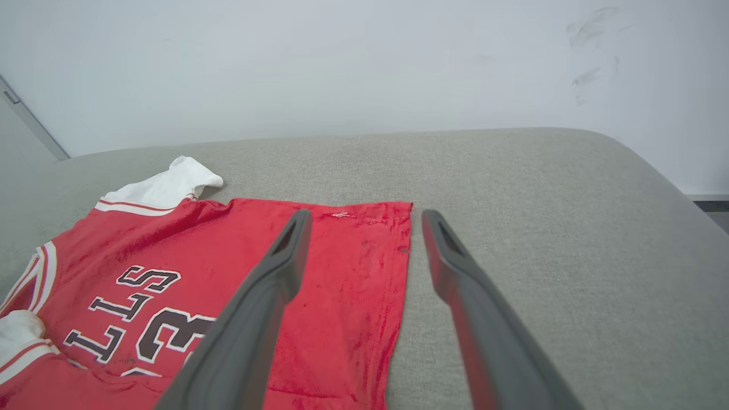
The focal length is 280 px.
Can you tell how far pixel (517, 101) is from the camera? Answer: 57.7 centimetres
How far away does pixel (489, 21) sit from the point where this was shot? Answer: 49.6 centimetres
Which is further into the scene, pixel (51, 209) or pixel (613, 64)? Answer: Pixel (613, 64)
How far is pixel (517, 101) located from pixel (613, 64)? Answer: 17.7 centimetres
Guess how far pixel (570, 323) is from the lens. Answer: 20.4 centimetres
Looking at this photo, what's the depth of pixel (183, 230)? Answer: 30.9 centimetres
